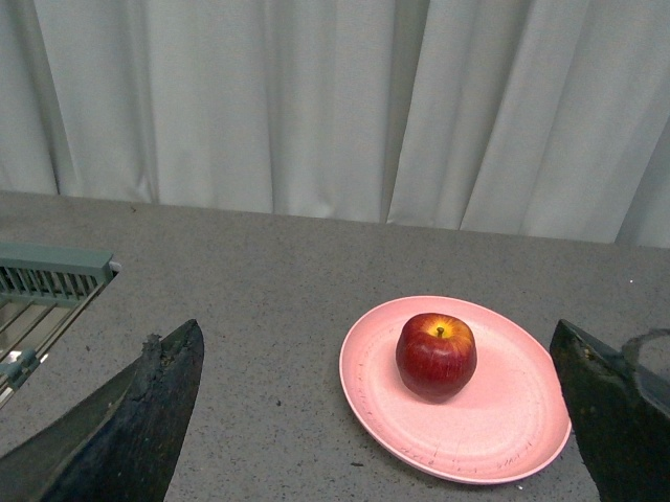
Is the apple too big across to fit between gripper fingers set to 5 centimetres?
Yep
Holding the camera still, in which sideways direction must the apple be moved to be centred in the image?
left
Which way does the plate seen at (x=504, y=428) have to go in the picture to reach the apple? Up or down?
up
